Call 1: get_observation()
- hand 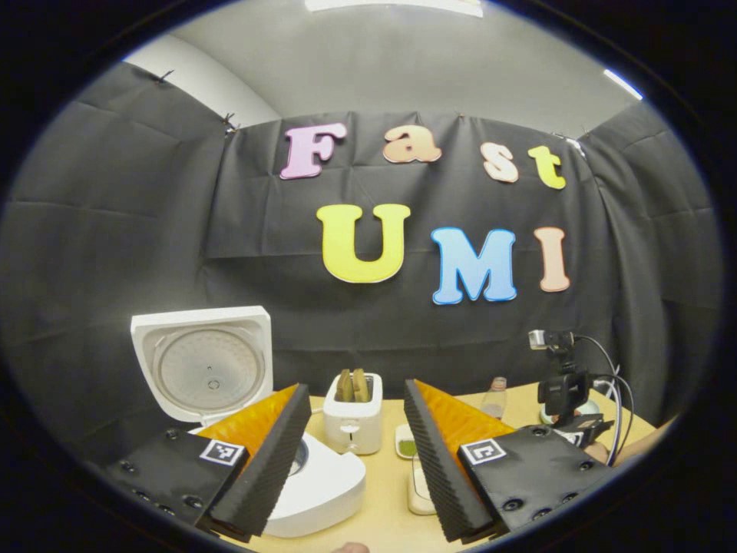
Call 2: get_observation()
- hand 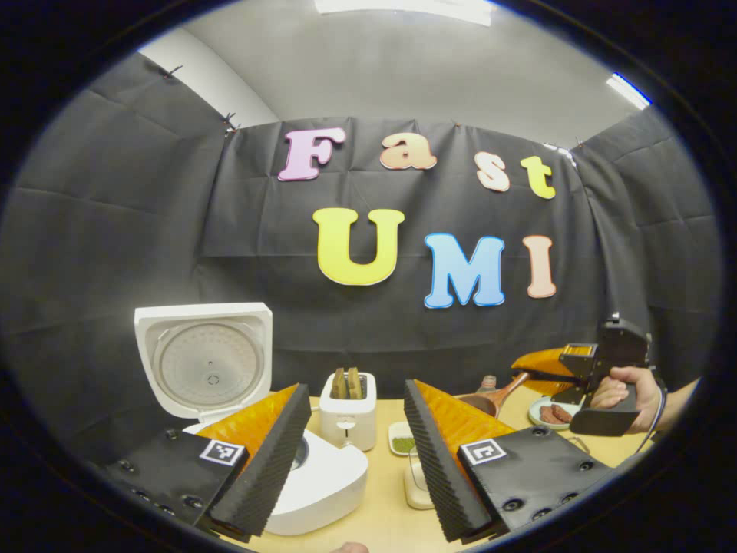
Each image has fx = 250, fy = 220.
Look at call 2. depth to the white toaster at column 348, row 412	470mm
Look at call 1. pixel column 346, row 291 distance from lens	889mm
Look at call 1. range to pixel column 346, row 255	889mm
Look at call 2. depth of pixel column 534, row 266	905mm
